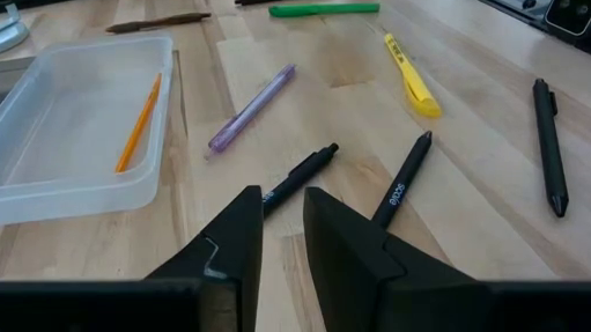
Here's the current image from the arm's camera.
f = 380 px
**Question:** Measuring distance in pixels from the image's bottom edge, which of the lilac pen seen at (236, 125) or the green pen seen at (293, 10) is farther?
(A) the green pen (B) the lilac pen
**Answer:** A

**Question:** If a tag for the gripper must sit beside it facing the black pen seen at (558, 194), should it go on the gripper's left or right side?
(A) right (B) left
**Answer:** A

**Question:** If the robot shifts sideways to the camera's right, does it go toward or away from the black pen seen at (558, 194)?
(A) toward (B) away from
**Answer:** A

